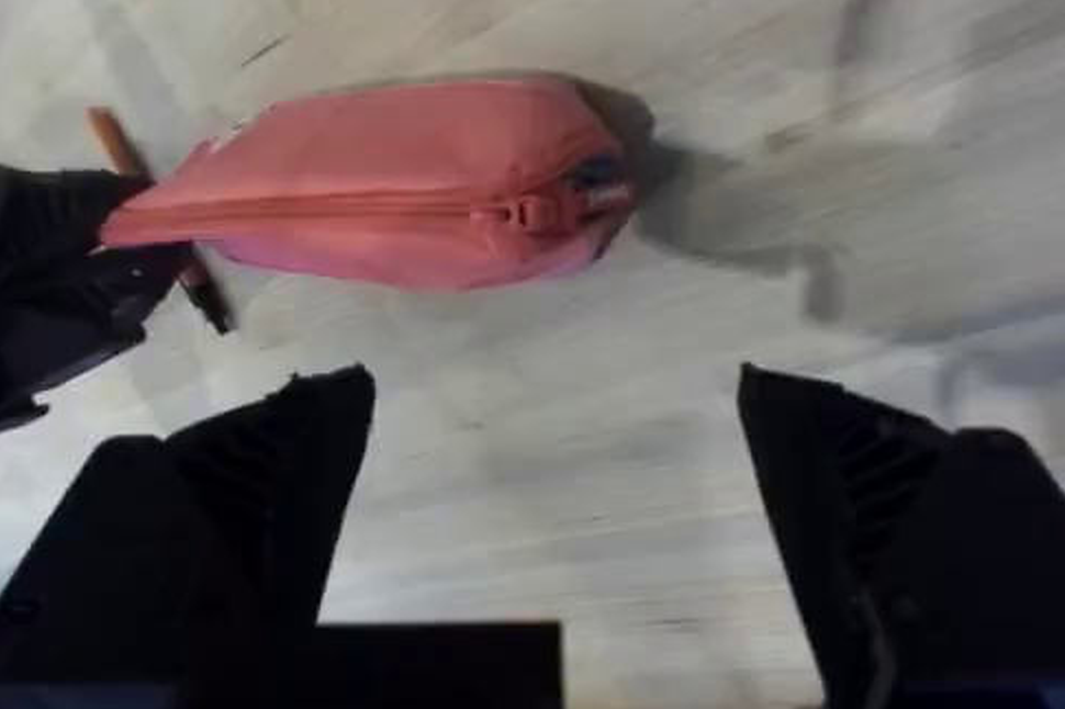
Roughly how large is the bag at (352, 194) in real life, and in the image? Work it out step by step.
Physical size ≈ 21.1 cm
Edge pixels: (113, 216), (620, 170)
Size in the image = √((620 - 113)² + (216 - 170)²) = 509 px
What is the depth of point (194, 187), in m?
0.319
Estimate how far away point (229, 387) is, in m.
0.493
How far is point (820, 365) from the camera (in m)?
0.322
